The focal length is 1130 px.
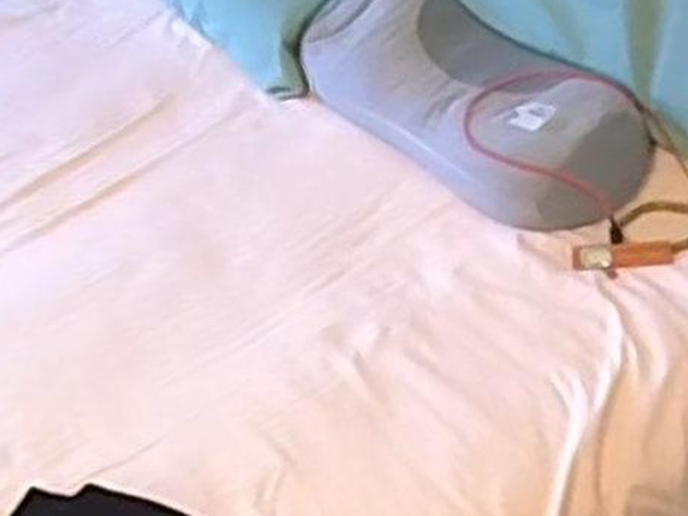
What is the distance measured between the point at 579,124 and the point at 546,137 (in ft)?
0.131

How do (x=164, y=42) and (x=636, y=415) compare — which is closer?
(x=636, y=415)

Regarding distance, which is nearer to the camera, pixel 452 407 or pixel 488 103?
pixel 452 407

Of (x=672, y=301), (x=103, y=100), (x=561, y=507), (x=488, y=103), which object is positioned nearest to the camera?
(x=561, y=507)

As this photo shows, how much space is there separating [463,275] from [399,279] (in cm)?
7.2

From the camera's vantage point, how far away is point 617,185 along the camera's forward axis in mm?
1250

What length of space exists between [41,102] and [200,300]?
1.593 ft

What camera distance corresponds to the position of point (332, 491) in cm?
109.7

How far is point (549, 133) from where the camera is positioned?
122.9 cm

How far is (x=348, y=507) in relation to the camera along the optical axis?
42.55 inches

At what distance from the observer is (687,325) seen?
3.699 ft

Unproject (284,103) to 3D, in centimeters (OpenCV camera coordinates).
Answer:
(-7.5, -20.2, 151.9)

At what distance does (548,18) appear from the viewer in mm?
1354

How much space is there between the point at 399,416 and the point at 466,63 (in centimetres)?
50.5

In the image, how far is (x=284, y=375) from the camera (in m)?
1.204

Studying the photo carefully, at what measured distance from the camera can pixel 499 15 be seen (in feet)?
4.692

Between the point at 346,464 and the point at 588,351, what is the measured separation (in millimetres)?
269

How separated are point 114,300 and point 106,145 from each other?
0.996 feet

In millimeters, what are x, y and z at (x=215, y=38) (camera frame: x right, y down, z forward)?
(-172, -301, 1605)

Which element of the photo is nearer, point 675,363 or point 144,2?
point 675,363

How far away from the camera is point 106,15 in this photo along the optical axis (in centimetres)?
172.6

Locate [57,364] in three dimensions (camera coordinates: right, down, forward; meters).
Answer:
(-0.305, 0.116, 1.272)

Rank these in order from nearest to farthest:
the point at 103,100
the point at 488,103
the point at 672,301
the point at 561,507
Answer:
the point at 561,507
the point at 672,301
the point at 488,103
the point at 103,100
